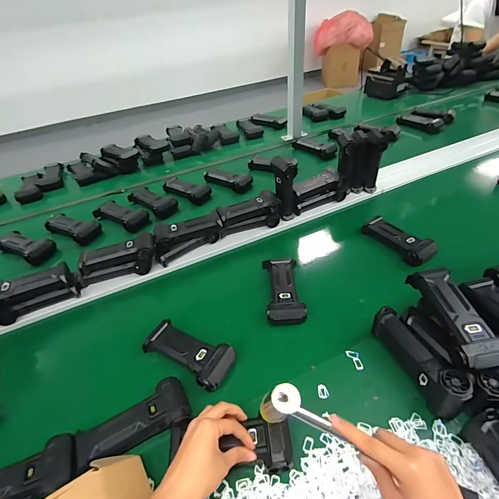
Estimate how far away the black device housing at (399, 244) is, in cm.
69.7
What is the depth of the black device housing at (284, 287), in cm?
61.4
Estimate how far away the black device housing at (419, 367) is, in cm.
45.5
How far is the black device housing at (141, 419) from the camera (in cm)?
44.7
